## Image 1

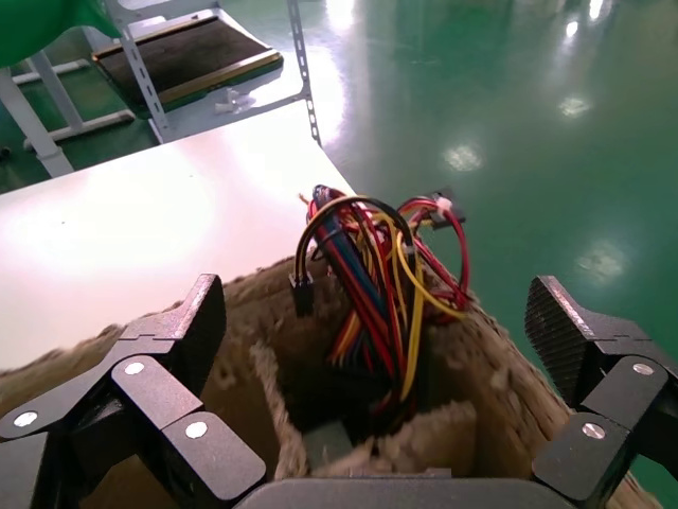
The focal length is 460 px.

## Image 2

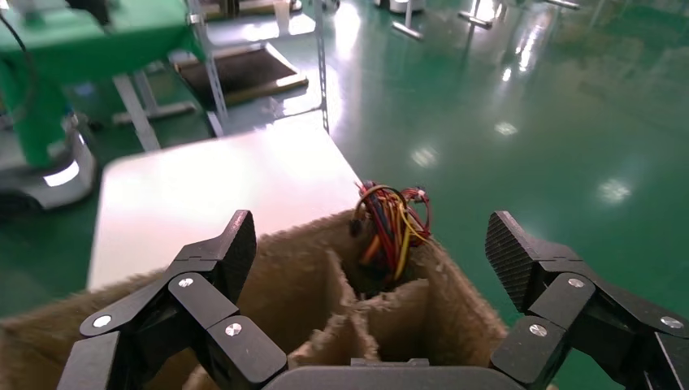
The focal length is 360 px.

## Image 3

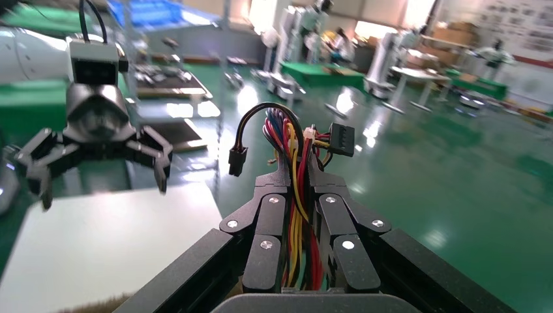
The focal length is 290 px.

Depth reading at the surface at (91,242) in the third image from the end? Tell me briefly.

About 27.5 inches.

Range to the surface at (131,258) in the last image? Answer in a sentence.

The depth is 33.1 inches.

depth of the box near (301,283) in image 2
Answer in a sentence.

I'd say 16.4 inches.

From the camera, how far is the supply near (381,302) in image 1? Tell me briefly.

Roughly 8.5 inches.

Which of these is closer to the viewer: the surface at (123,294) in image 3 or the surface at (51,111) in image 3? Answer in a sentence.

That would be the surface at (123,294) in image 3.

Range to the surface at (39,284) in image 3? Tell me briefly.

Looks like 28.5 inches.

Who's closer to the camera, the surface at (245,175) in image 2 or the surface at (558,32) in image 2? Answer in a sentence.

The nearer one is the surface at (245,175) in image 2.

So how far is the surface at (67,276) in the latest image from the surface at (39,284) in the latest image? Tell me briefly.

approx 2.3 inches

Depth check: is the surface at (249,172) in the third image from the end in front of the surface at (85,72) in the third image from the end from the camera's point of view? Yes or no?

yes

